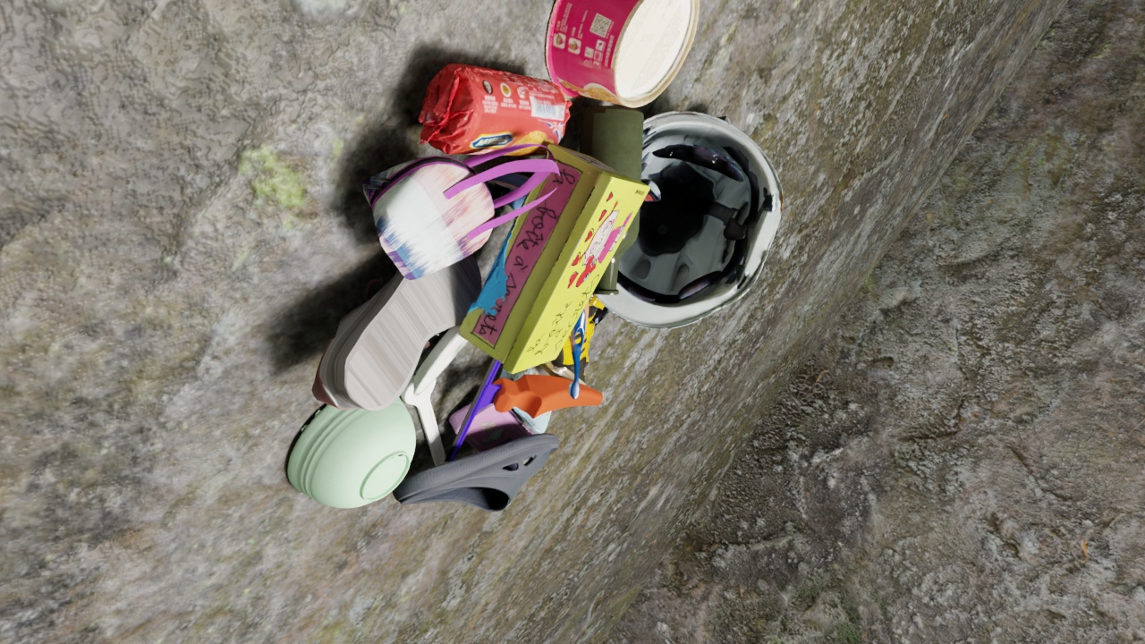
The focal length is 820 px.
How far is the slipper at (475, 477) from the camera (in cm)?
110.0
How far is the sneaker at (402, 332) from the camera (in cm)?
82.0
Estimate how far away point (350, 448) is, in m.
0.873
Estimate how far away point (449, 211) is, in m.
0.710
